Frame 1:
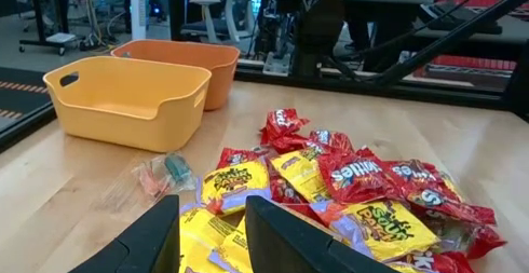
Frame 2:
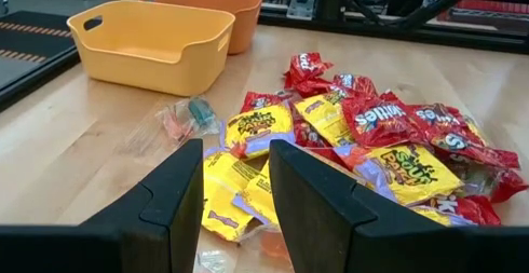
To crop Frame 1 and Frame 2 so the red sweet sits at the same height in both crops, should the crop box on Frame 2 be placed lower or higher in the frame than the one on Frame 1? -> higher
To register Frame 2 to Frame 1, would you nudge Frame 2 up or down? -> down
